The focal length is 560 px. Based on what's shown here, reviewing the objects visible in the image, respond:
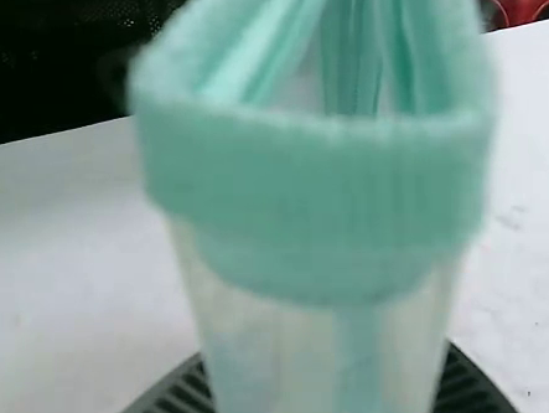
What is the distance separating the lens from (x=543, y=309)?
0.27m

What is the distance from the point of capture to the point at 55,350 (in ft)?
0.97

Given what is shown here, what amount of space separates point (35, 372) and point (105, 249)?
0.278 ft

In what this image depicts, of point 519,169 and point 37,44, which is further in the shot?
point 37,44

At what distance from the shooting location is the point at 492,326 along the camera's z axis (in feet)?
0.88

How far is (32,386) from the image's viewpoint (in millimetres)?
283

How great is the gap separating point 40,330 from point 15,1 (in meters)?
0.31

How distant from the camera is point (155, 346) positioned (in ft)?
0.94

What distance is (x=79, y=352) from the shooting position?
294 mm

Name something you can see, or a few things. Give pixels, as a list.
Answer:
- pouch (312, 227)

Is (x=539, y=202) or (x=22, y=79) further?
(x=22, y=79)

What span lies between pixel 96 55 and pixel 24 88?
3.21 inches

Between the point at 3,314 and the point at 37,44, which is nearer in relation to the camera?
the point at 3,314

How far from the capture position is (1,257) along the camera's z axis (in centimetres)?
35.9

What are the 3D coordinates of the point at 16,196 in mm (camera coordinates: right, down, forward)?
(-178, -7, 403)

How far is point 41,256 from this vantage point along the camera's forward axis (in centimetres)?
35.5

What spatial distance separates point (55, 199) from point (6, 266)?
61 mm

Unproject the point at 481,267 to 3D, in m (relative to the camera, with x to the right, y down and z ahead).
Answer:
(0.108, 0.032, 0.287)
